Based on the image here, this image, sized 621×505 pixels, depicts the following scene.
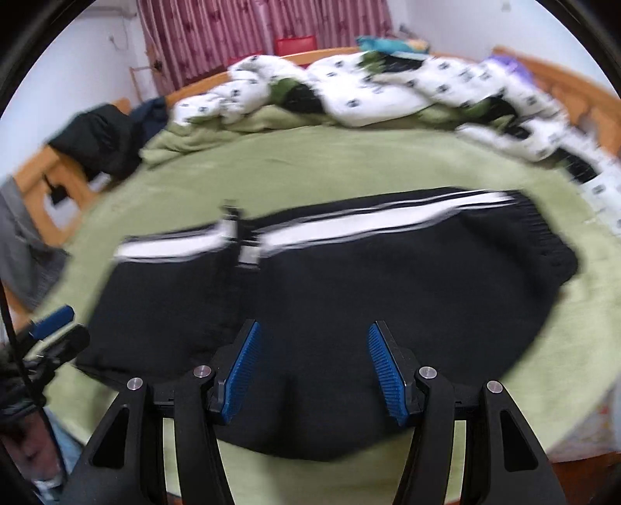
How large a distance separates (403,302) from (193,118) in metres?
0.82

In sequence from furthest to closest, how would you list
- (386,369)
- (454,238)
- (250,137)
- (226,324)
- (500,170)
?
1. (250,137)
2. (500,170)
3. (454,238)
4. (226,324)
5. (386,369)

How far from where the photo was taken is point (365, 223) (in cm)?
27.1

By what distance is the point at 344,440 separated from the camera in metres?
0.15

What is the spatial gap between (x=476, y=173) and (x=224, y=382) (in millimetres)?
501

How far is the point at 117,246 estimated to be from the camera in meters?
0.40

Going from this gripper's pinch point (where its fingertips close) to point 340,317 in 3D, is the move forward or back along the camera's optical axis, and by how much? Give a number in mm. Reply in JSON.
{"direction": "forward", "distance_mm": 78}

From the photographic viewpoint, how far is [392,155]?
1.449ft

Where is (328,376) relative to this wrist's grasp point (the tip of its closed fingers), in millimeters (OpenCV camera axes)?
(10, 49, 43)

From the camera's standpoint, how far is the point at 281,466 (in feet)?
0.47

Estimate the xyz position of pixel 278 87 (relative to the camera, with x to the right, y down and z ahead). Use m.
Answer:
(-0.109, -0.537, 0.572)

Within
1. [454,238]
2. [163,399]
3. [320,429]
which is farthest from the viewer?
[454,238]

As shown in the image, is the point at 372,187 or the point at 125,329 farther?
the point at 372,187

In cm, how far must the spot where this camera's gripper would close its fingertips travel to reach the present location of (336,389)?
7.0

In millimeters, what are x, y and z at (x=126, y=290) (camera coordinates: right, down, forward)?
(-257, 34, 252)

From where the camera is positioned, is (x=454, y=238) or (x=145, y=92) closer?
(x=454, y=238)

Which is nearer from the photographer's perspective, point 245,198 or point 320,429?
point 320,429

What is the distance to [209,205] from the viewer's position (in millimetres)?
417

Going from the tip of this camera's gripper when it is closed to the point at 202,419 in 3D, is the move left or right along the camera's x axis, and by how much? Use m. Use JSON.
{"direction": "left", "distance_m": 0.033}

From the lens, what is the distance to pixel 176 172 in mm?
610

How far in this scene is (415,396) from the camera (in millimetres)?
67

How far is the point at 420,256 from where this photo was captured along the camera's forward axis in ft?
0.76

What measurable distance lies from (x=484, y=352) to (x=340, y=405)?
0.13 meters

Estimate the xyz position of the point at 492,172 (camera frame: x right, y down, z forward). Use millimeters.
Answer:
(363, -191, 363)

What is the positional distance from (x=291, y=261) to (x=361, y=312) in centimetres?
9.2

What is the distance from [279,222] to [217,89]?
0.65m

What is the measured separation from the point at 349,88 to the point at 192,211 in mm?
532
